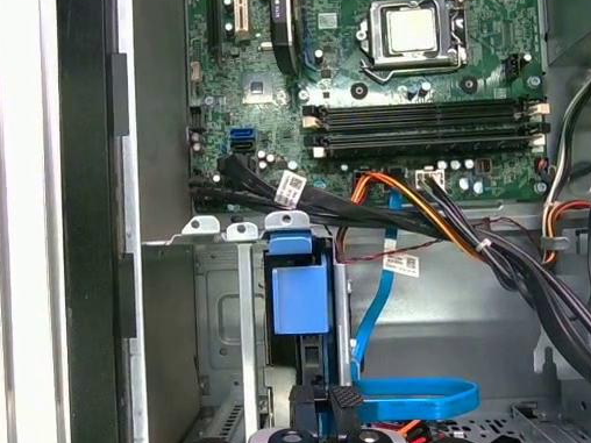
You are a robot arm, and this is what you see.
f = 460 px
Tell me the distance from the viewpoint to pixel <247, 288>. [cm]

18.3 centimeters

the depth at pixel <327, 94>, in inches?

12.8 inches

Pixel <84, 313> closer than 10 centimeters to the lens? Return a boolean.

false

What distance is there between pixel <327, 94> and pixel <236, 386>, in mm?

219 millimeters

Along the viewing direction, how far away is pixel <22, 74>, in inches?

14.3 inches

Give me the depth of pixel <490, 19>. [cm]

32.1 centimeters

